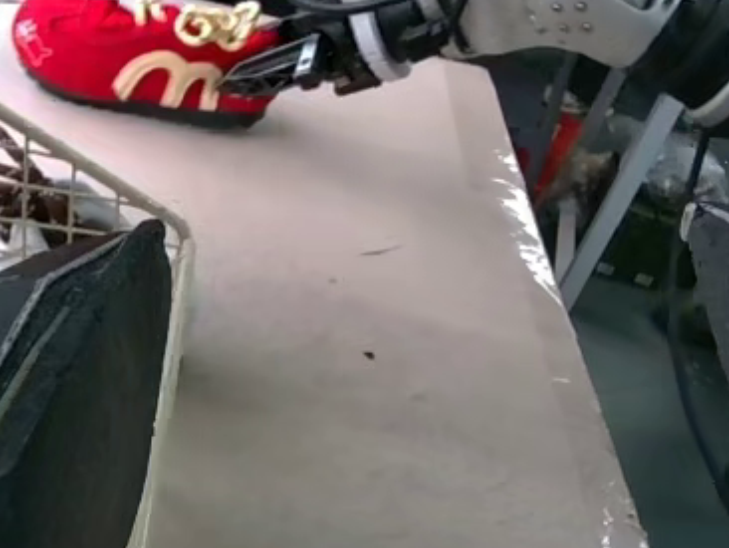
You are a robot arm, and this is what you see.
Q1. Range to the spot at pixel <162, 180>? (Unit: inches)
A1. 17.0 inches, roughly.

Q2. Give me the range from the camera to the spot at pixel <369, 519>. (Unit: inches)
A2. Maybe 11.7 inches.

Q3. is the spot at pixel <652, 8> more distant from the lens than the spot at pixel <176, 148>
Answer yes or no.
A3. No.

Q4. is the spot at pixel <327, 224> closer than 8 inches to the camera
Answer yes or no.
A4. No.

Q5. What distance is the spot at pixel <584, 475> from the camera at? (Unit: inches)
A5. I'd say 13.4 inches.

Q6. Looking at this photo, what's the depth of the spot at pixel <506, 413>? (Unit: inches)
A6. Roughly 14.1 inches.

